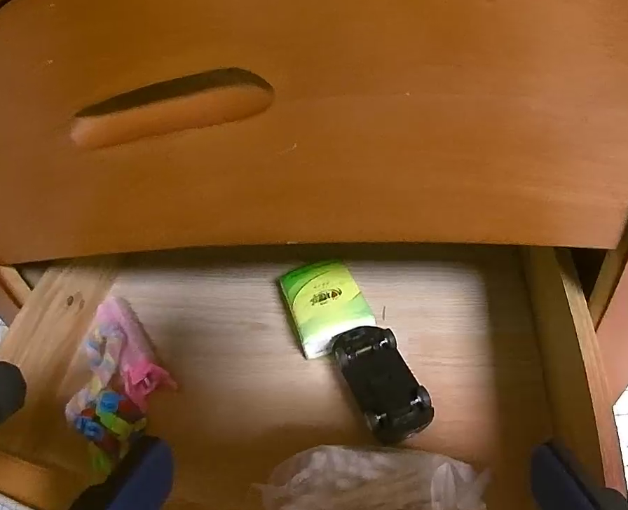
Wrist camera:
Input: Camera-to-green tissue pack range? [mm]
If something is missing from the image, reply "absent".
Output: 266
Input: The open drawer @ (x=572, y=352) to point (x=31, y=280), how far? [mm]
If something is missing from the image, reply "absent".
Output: 360
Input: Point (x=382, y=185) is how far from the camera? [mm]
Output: 164
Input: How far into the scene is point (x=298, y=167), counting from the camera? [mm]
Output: 165
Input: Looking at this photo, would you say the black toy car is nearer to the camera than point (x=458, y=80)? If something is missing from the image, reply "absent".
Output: nope
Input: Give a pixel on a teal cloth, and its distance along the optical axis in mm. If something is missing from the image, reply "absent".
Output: absent
